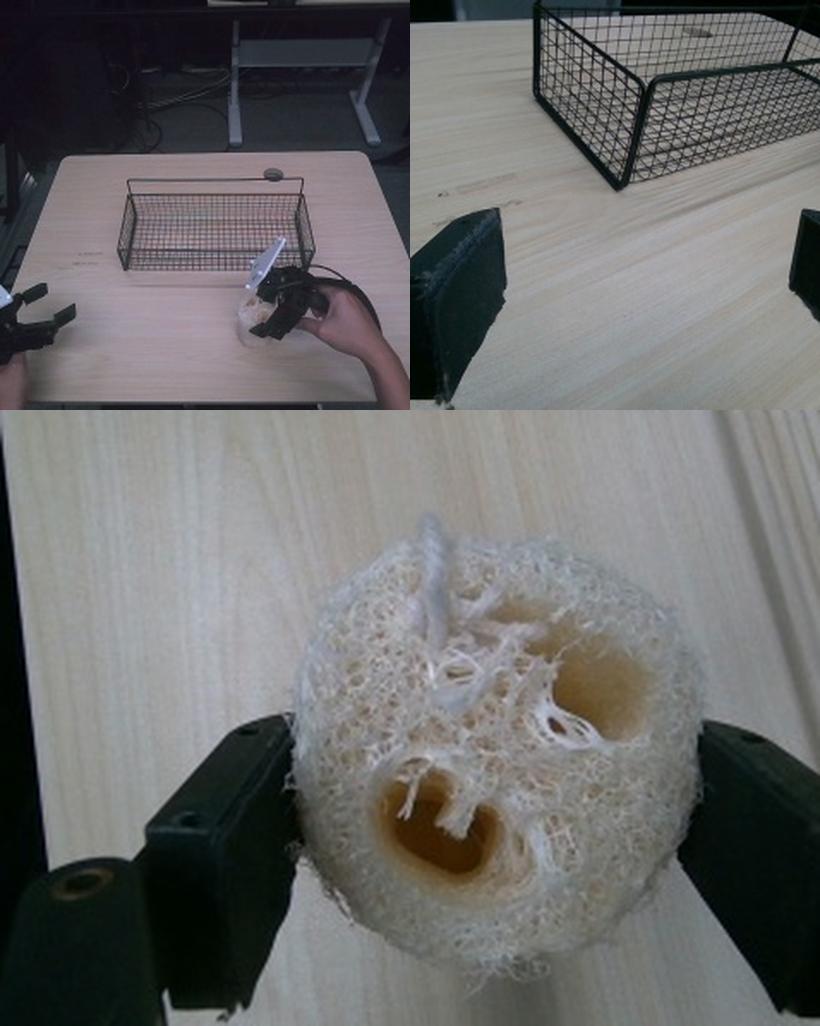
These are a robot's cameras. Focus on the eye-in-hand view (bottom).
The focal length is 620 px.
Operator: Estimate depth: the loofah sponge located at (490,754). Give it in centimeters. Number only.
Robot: 7.1
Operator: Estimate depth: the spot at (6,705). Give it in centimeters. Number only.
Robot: 29.0
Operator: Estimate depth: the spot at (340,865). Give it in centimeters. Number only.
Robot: 7.4
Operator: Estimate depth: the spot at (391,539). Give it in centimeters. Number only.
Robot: 17.5
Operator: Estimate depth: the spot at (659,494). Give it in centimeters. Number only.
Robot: 17.1
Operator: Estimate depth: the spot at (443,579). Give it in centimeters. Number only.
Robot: 6.9
